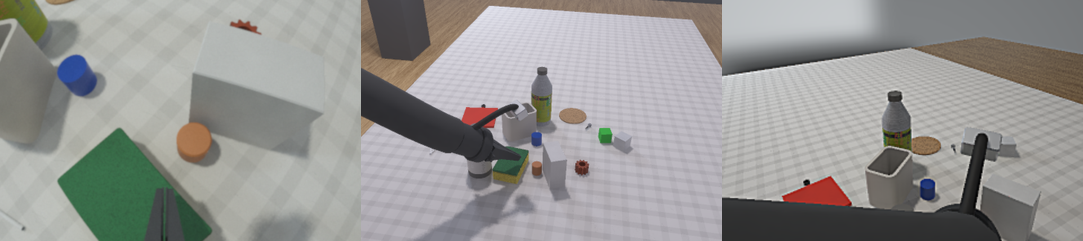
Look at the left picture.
Q: Is the bin at pixel x=7, y=83 less than 270 millimeters from the gripper's fingertips? Return a boolean.
A: true
